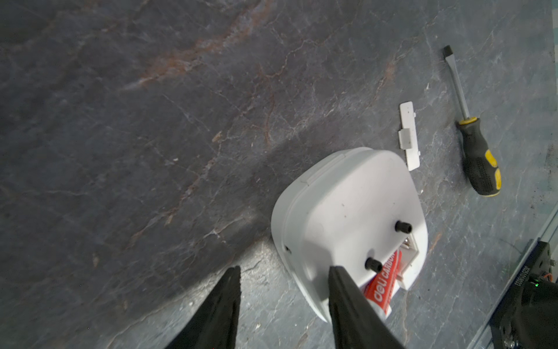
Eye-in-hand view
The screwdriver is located 24.2 cm from the end effector's fingertips.
